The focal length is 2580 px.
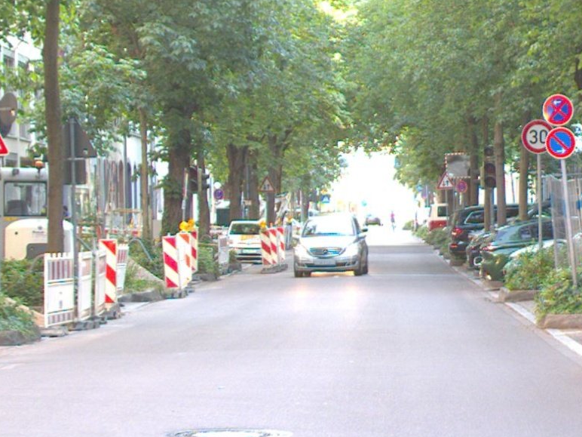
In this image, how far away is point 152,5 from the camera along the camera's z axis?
59256 millimetres

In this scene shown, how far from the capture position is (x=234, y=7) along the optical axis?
56.9 meters

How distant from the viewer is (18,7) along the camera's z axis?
4112 cm

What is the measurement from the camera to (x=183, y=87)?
61401 millimetres

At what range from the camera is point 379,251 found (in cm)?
6756

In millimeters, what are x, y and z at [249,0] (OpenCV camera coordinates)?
(-910, -4773, 57198)

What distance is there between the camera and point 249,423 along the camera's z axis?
57.6 feet

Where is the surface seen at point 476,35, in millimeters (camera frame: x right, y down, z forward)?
(3904, -3836, 54358)

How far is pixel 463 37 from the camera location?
53974 millimetres

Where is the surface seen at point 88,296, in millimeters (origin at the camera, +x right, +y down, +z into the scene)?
(-2840, 1095, 36502)

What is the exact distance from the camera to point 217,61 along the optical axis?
56763mm

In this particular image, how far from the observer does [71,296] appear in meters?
35.2
